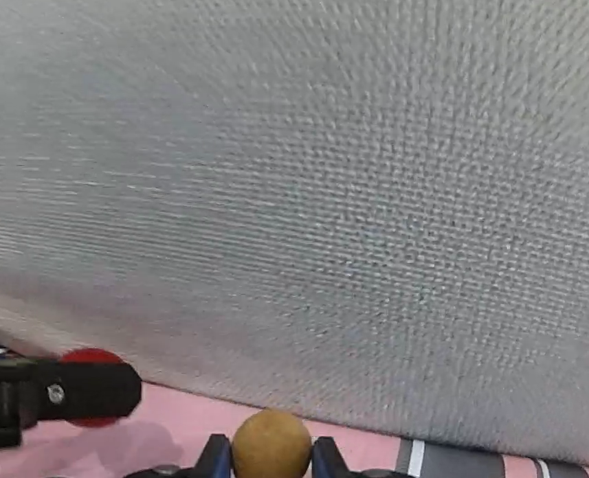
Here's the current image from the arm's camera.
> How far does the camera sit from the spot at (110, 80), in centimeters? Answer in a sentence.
The picture puts the spot at (110, 80) at a depth of 15.2 centimeters.
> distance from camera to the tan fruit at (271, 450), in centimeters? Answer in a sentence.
As far as I can tell, the tan fruit at (271, 450) is 12.7 centimeters from the camera.
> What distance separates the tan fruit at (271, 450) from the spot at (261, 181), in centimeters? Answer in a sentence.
The spot at (261, 181) lies at a distance from the tan fruit at (271, 450) of about 7.8 centimeters.
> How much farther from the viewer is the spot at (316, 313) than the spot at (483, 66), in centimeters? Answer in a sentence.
The range offset of the spot at (316, 313) beyond the spot at (483, 66) is 4.7 centimeters.
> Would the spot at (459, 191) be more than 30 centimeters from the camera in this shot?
no
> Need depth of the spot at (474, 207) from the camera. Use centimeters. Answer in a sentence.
The distance between the camera and the spot at (474, 207) comes out to 13.8 centimeters.
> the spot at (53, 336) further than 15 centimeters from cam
yes
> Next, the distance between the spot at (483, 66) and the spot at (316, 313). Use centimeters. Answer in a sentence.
The spot at (483, 66) and the spot at (316, 313) sit about 9.4 centimeters from each other.
